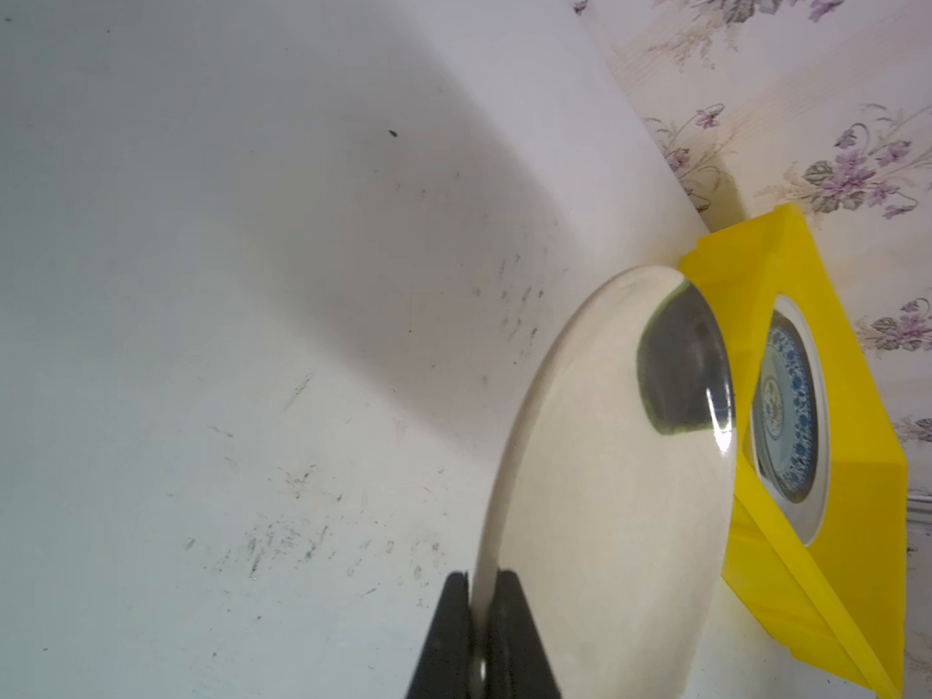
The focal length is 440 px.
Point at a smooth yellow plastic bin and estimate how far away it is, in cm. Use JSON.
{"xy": [823, 593], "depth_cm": 31.3}
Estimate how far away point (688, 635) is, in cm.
16.9
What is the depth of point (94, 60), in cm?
17.4
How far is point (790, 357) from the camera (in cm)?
40.5
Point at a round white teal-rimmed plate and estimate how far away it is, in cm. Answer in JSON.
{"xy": [611, 504], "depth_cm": 15.0}
